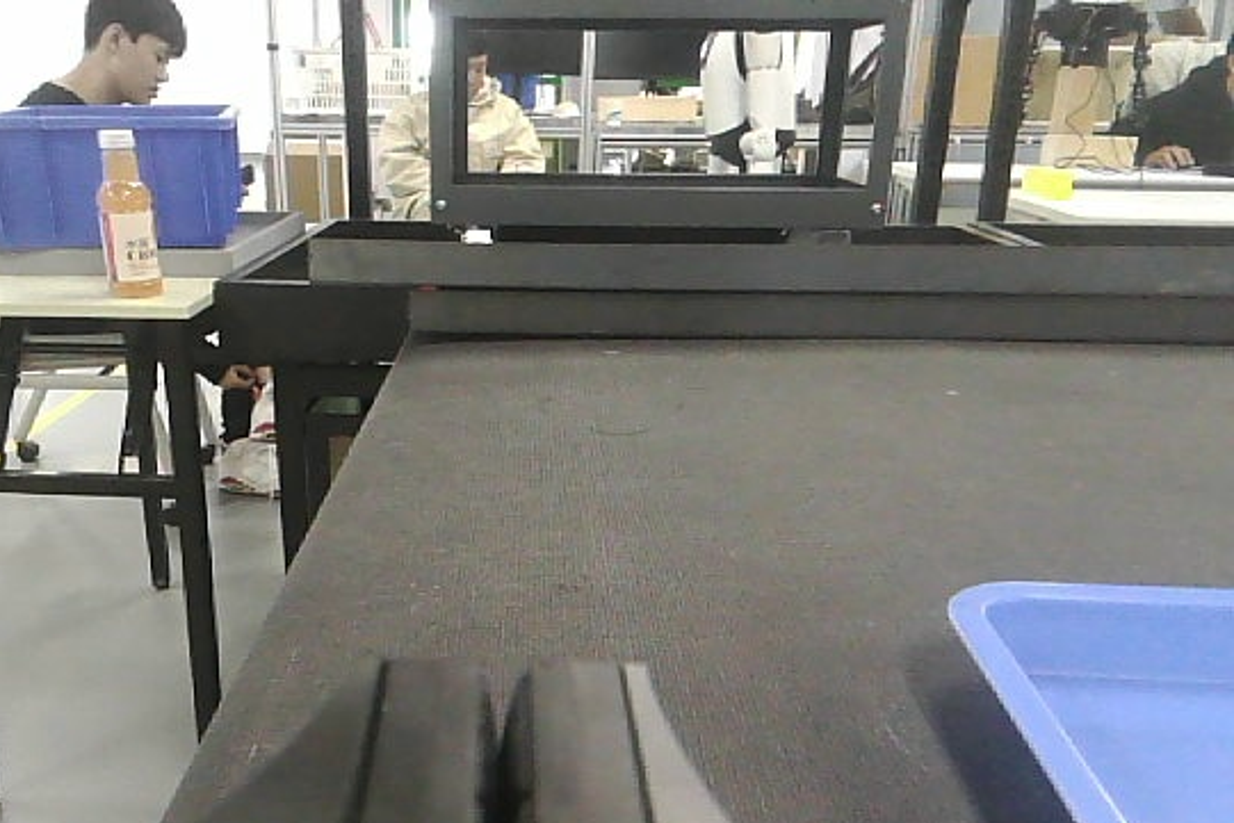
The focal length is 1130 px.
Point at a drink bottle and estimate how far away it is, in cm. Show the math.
Location: (124, 217)
Opposite edges: (117, 133), (136, 296)
Apparent size = sqrt((136 - 117)^2 + (296 - 133)^2) = 164 px
Actual size: about 18.0 cm
Depth = focal length * actual size / apparent size = 1130 * 18.0 / 164 = 124.0 cm
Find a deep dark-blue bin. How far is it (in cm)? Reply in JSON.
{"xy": [96, 172], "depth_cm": 139.0}
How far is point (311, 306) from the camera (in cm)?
134.6
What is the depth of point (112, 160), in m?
1.277
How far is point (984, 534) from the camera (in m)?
0.584
